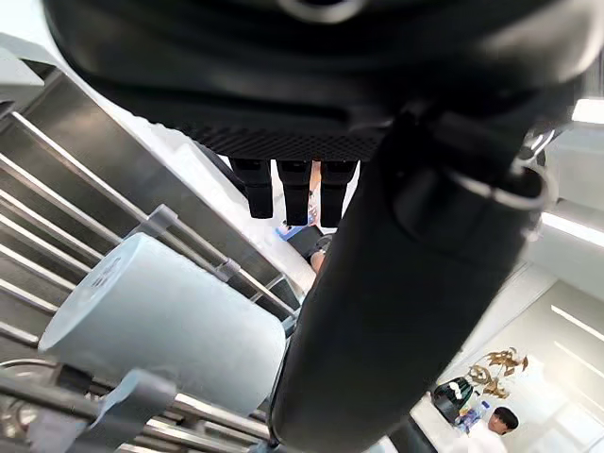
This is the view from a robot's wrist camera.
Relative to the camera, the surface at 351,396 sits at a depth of 7.0cm.
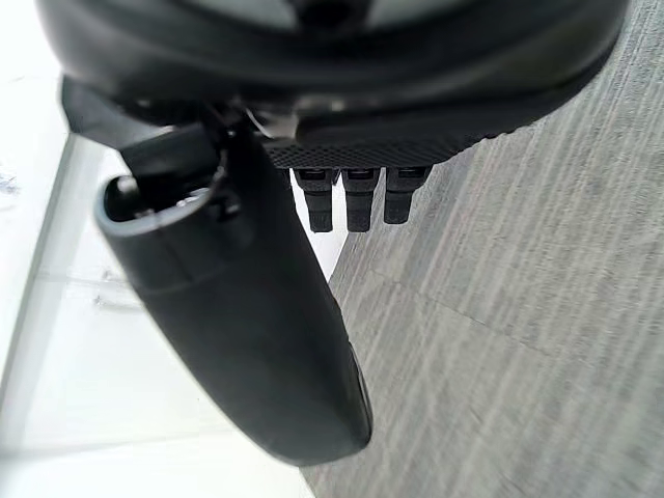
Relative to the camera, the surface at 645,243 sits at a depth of 50.1cm.
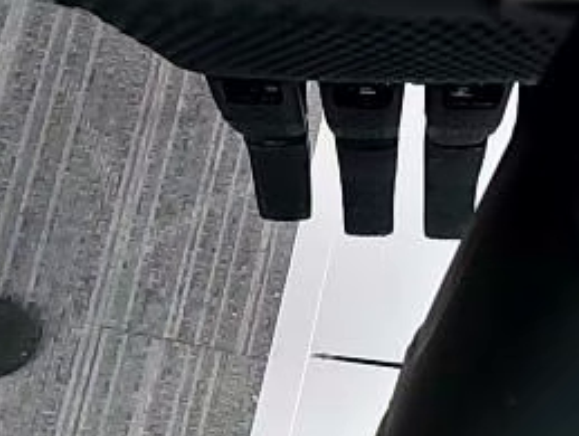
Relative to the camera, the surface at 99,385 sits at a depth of 62.0cm.
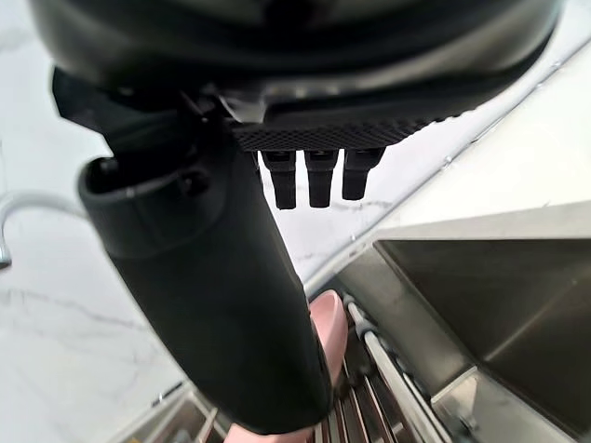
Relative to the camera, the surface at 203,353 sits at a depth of 6.3cm.
